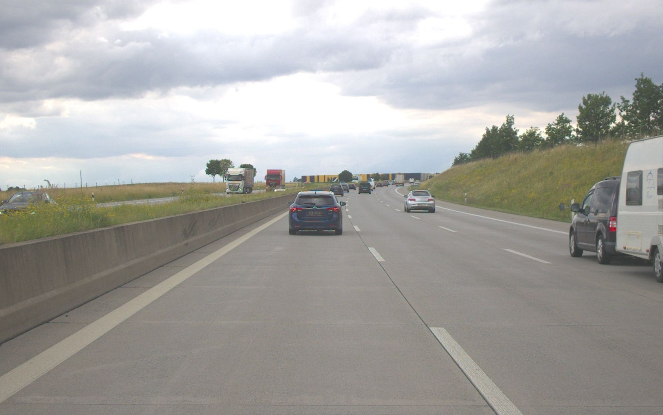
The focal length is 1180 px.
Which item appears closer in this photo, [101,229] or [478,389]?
[478,389]

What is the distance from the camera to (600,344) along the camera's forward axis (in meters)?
11.9

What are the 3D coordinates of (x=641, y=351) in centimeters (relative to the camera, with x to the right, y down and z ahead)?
(299, 141, 1133)

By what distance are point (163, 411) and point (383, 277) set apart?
41.6 ft

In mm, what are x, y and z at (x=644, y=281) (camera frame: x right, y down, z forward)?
(5365, 1318, 20112)

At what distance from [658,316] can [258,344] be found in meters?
5.51

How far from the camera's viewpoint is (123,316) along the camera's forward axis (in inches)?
553

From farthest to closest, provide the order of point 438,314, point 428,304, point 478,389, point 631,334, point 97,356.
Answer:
1. point 428,304
2. point 438,314
3. point 631,334
4. point 97,356
5. point 478,389

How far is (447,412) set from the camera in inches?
321

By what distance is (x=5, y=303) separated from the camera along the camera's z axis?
11.7 m

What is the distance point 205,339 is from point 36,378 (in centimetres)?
277

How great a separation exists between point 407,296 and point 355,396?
8280 millimetres

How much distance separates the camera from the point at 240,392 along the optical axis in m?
8.91

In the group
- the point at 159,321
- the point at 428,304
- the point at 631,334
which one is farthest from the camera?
the point at 428,304

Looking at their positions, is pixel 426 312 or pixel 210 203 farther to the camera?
pixel 210 203

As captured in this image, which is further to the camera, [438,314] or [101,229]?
[101,229]

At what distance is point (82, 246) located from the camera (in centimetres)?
1550

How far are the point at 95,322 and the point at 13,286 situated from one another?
153 centimetres

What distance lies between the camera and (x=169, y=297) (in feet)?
54.3

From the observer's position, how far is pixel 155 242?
21.8 metres

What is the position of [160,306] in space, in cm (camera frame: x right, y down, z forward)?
(-217, 132, 1519)

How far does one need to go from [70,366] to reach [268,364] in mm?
1699

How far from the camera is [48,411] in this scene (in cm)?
808
